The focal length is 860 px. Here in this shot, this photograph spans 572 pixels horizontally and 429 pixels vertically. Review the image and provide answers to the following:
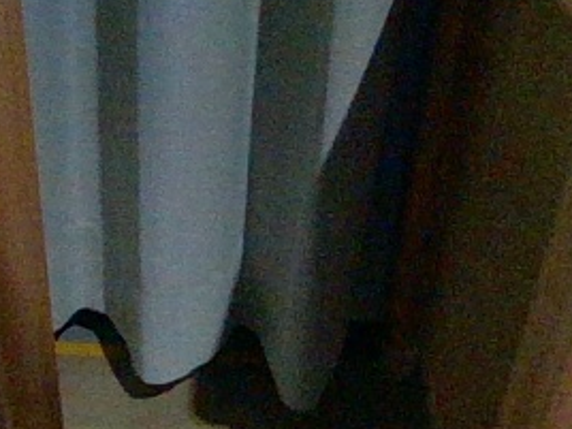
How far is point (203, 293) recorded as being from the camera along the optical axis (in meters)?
0.781

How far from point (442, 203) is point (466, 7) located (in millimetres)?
152

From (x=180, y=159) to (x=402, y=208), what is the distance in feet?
0.735

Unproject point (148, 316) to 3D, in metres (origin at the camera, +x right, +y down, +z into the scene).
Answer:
(-0.129, 0.096, 0.789)

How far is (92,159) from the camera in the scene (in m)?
0.746

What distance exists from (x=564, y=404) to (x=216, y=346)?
475 mm

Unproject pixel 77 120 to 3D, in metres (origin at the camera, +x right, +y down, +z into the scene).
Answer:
(-0.178, -0.080, 0.716)

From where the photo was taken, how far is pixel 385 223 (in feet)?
2.671

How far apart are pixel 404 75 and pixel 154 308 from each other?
303 mm

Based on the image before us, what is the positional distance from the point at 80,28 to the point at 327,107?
0.208 meters

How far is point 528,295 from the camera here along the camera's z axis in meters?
0.457

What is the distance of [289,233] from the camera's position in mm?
761

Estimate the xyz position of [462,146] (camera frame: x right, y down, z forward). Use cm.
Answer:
(12.4, -4.8, 62.2)

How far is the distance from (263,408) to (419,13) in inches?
15.47

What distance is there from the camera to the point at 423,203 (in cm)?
71.9

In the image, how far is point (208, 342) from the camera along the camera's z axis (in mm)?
822

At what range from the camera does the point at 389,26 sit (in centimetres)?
65.8

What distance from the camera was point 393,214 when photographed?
80.9cm
